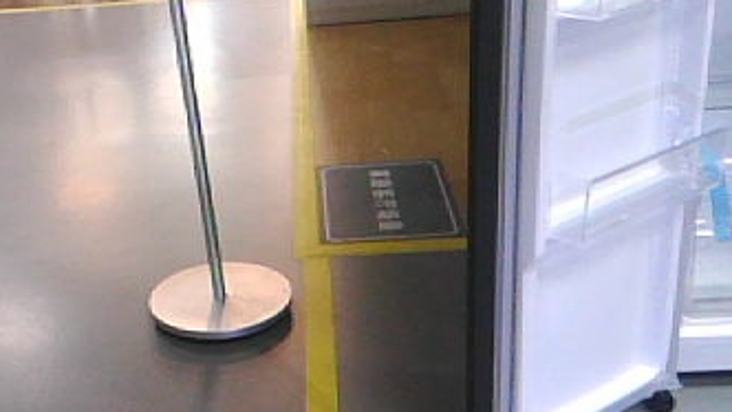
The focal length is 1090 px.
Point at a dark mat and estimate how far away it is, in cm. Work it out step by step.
Location: (389, 199)
Edge pixels: (322, 202), (450, 198)
Span in the image = √((450 - 322)² + (202 - 198)²) = 128 px
Actual span ≈ 28.7 cm
Distance from the camera = focal length × actual span / span in the image = 1090 × 28.7 / 128 = 244.4 cm
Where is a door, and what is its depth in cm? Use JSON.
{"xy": [618, 98], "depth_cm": 132.1}
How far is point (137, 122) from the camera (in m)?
3.169
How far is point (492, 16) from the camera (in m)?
1.205
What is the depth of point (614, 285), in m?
1.464
